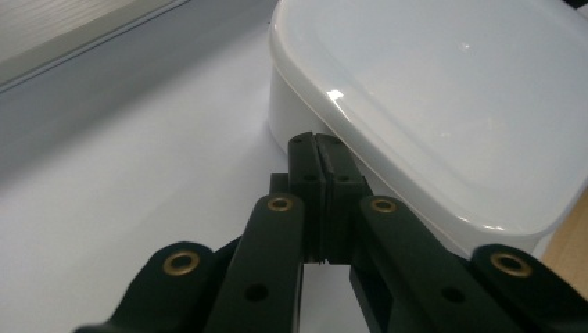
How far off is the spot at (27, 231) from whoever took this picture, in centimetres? 12.1 centimetres
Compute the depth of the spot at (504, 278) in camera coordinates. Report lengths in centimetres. 5.7 centimetres
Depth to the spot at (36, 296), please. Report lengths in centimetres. 11.2 centimetres
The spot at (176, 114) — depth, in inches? 6.0 inches
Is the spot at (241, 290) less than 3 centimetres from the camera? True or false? false
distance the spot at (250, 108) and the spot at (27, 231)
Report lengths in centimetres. 11.0 centimetres
